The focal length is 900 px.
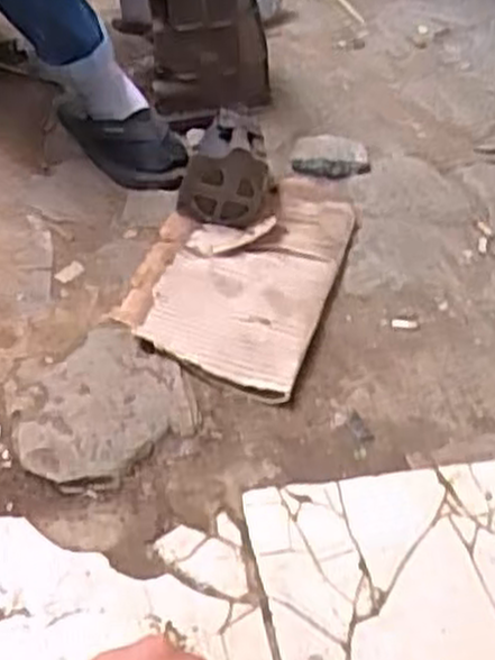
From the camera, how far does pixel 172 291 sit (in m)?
1.069

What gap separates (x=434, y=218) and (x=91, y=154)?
49.4 cm

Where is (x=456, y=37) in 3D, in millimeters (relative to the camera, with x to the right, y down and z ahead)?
(389, -548, 1696)

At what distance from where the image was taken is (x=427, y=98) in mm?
1535

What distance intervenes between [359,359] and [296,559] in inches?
10.90

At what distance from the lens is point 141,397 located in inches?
37.18

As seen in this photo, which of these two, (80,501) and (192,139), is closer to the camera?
(80,501)

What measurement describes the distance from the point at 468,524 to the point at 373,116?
784mm

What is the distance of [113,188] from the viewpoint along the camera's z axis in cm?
124.2

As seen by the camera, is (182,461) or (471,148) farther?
(471,148)

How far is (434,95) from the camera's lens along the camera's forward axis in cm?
155.0

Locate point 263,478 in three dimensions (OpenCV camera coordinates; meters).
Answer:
(0.015, 0.148, 0.905)

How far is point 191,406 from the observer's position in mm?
957

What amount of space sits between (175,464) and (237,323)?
0.203 meters

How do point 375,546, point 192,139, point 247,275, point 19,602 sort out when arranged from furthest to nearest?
1. point 192,139
2. point 247,275
3. point 375,546
4. point 19,602

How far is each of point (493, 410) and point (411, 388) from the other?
3.45 inches

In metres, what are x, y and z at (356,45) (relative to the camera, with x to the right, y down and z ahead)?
(0.202, -0.532, 1.677)

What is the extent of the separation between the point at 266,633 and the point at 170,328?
369 millimetres

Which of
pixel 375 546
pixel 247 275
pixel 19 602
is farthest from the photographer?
pixel 247 275

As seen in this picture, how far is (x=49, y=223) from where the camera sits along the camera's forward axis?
116.8 cm

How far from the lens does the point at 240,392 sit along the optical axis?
38.40 inches

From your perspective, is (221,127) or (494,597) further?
(221,127)

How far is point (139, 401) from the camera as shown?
3.079 feet
